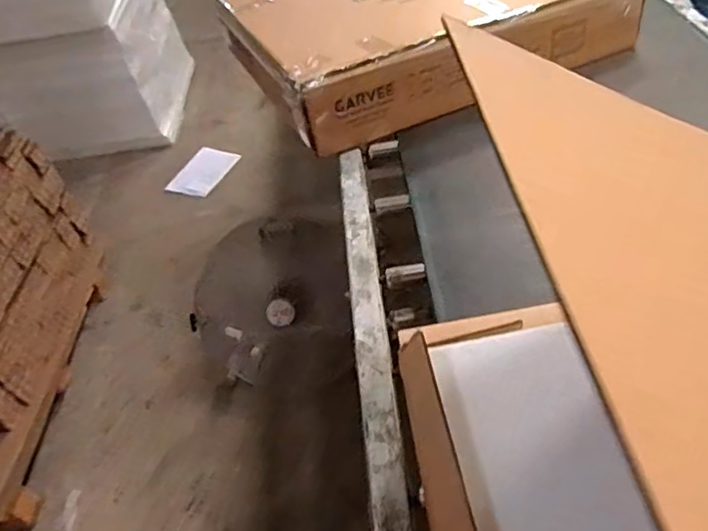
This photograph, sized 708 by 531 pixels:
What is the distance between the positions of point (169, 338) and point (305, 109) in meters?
1.144

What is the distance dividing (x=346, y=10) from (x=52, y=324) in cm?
128.8

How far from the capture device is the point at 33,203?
6.352 feet

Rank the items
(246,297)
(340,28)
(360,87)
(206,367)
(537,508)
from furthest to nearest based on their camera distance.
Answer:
1. (206,367)
2. (246,297)
3. (340,28)
4. (360,87)
5. (537,508)

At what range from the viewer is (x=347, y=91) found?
3.940 feet

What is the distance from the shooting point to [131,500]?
167.5 centimetres

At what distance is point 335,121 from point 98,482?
4.013 feet

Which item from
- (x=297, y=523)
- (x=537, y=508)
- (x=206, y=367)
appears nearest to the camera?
(x=537, y=508)

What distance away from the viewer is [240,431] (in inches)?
71.31

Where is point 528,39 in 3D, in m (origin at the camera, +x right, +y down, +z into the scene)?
(0.403, -0.516, 1.310)

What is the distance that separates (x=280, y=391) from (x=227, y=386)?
0.181 m

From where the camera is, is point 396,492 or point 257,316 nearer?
point 396,492

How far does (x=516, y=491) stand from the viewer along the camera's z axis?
0.531 m

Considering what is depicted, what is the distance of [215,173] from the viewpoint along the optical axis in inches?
104.48

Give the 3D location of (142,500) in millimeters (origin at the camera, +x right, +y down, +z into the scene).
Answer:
(-568, 649, 1675)

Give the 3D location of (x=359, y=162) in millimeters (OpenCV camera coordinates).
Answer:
(20, -214, 1252)

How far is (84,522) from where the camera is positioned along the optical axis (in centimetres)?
162.8

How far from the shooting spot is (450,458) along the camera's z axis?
54.3cm

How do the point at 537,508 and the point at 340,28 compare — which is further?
the point at 340,28

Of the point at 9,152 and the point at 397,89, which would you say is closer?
the point at 397,89

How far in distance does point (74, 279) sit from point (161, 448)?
679 millimetres

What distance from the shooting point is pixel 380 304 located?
94.8 centimetres

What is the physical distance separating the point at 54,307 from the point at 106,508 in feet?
2.141
